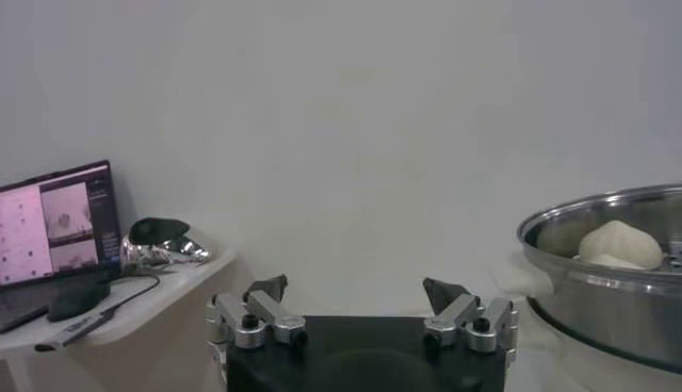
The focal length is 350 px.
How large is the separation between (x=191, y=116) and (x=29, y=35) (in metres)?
0.47

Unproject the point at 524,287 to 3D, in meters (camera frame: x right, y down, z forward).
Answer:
(0.169, 0.083, 0.323)

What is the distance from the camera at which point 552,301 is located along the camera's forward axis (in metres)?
0.32

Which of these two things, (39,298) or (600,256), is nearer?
(600,256)

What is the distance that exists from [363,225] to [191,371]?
56.4 centimetres

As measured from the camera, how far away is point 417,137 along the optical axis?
0.70 m

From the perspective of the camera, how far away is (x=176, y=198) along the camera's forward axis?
80.4cm

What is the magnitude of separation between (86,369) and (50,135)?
0.60m

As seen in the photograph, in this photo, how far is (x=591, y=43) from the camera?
61.6 centimetres

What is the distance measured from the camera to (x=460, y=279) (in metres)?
0.71

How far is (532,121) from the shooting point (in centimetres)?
65.4

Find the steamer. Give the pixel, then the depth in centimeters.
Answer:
(609, 297), 26.1 centimeters

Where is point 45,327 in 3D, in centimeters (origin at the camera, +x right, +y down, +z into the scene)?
(-44.3, 19.3, 51.7)

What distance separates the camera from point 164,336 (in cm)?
84.9

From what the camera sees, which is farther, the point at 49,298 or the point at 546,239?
the point at 49,298

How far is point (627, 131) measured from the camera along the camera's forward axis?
620 mm

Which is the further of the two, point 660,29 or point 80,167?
point 80,167

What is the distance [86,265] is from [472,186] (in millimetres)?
884
